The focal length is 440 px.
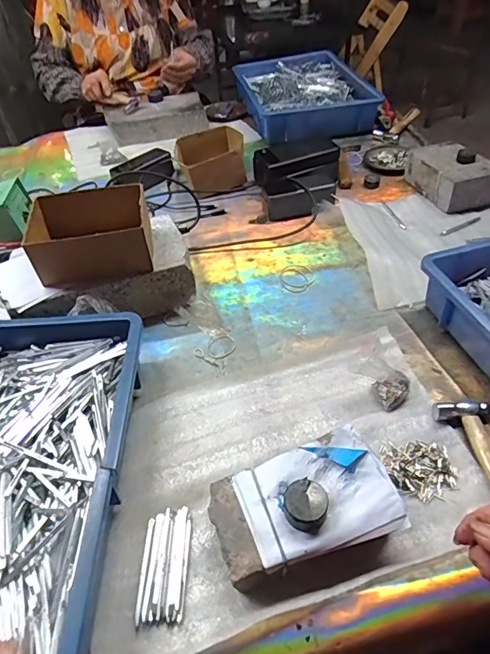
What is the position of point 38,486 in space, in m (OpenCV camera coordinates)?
(-0.201, 0.155, 0.432)

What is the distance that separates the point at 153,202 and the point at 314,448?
1.997ft

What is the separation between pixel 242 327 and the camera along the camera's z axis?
62.5 cm

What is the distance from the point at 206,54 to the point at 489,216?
88.3cm

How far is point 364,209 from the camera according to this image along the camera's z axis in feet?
2.482

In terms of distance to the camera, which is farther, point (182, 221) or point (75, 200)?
point (182, 221)

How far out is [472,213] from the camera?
0.752m

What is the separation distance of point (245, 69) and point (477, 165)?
2.465 ft

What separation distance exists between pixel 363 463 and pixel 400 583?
0.343 ft

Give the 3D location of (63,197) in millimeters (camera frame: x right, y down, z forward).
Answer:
(-249, -178, 612)

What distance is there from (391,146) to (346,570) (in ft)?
2.755

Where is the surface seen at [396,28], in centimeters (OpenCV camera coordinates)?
(65.3, -128.4, 191.7)

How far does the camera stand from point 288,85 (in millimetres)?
1146

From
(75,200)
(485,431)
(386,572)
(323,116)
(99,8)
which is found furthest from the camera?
(99,8)

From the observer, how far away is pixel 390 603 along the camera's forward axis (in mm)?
388

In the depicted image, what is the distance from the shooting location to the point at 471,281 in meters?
0.605

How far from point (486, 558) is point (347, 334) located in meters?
0.310

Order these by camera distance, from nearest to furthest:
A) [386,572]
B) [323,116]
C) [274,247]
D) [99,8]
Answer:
[386,572], [274,247], [323,116], [99,8]

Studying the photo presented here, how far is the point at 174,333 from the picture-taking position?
624mm

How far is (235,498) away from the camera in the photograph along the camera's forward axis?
0.412 metres

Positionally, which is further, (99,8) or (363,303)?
(99,8)

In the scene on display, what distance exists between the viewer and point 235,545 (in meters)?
0.384

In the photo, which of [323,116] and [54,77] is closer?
[323,116]
